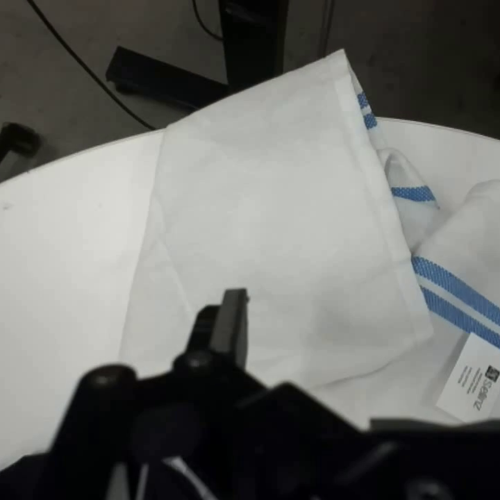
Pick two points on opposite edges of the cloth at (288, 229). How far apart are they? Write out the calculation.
True span ≈ 16.9 cm
Edges: (135, 272), (393, 201)
Apparent span = sqrt((393 - 135)^2 + (272 - 201)^2) = 268 px
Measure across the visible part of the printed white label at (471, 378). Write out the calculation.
True span ≈ 3.2 cm
Edges: (453, 370), (499, 392)
Apparent span = sqrt((499 - 453)^2 + (392 - 370)^2) = 51 px
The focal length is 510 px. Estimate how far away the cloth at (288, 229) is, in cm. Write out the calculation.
Distance from the camera = focal length * true span / apparent span = 510 * 16.9 / 268 = 32.2 cm
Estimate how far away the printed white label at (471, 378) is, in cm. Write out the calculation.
Distance from the camera = focal length * true span / apparent span = 510 * 3.2 / 51 = 32.0 cm
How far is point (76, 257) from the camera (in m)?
0.331
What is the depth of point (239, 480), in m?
0.100
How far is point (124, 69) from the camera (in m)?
1.033
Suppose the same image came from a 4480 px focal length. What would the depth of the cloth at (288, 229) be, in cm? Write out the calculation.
Distance from the camera = focal length * true span / apparent span = 4480 * 16.9 / 268 = 282.5 cm
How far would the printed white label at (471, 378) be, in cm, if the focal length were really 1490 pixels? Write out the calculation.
Distance from the camera = focal length * true span / apparent span = 1490 * 3.2 / 51 = 93.5 cm
